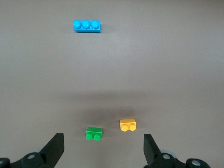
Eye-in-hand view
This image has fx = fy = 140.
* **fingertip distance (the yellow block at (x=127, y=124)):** 39.5 cm
